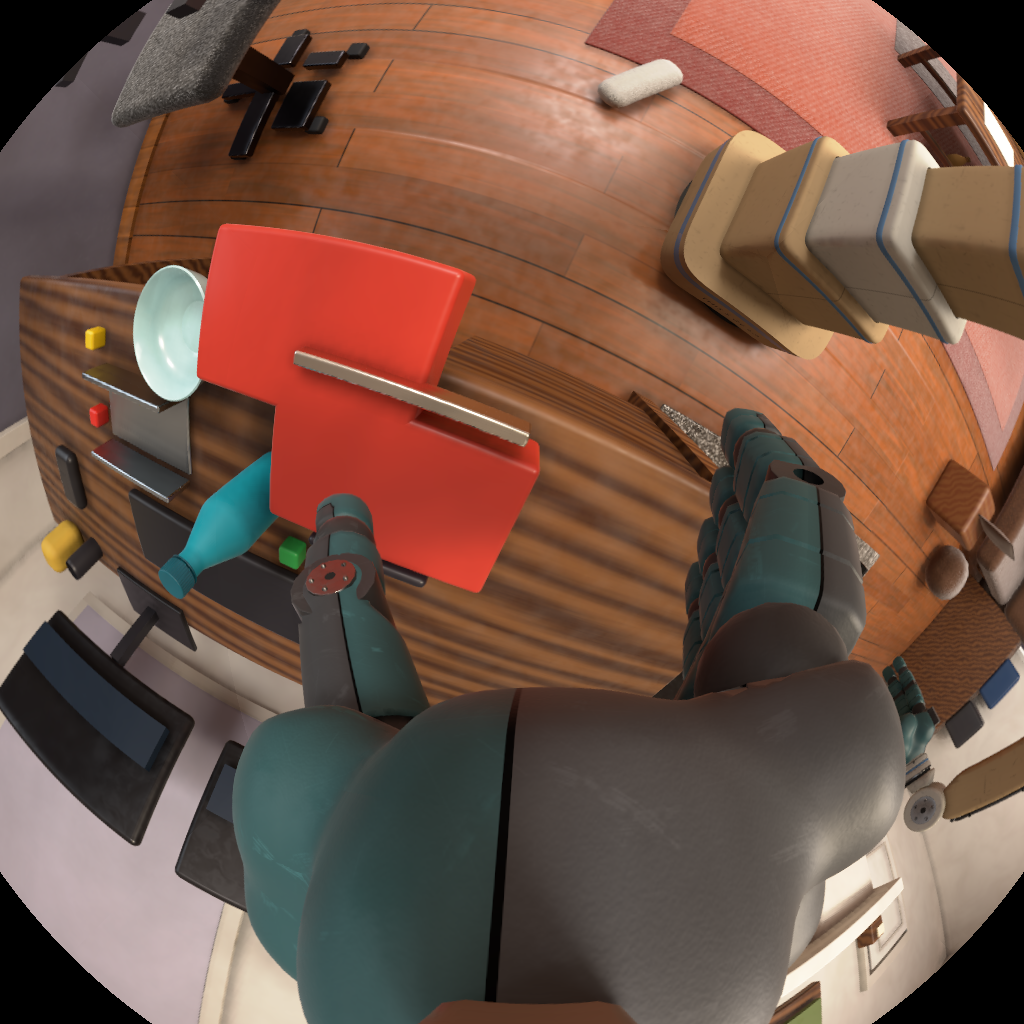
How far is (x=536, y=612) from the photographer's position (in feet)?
1.562

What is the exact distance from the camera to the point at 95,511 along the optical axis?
0.456 metres

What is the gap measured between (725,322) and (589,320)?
416mm

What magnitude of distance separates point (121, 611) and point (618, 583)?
1604 mm

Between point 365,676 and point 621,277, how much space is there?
1.082 m

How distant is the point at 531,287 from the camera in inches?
35.16

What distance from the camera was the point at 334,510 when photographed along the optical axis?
15.9 centimetres

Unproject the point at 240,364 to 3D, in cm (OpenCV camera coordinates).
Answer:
(-21.9, -11.9, 23.3)

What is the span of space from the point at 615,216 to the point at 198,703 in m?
1.811

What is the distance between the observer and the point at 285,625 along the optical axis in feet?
1.661

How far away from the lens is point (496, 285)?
0.894 m

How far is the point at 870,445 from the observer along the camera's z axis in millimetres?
1011

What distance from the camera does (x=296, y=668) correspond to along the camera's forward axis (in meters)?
0.615

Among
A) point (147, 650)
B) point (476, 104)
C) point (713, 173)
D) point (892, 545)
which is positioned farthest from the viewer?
point (892, 545)

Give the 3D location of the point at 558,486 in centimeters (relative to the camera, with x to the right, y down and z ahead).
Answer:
(4.7, -2.6, 37.9)

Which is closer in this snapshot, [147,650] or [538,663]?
[538,663]

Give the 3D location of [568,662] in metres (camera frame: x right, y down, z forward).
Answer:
(0.085, 0.226, 0.531)

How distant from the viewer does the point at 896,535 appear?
1.214m

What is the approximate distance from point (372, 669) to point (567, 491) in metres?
0.317

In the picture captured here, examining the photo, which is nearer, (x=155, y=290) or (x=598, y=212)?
(x=155, y=290)

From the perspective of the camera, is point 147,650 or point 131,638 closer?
point 131,638

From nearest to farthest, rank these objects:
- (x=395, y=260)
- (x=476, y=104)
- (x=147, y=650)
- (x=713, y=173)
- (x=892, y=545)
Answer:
1. (x=395, y=260)
2. (x=713, y=173)
3. (x=476, y=104)
4. (x=147, y=650)
5. (x=892, y=545)

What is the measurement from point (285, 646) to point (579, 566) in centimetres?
54.7
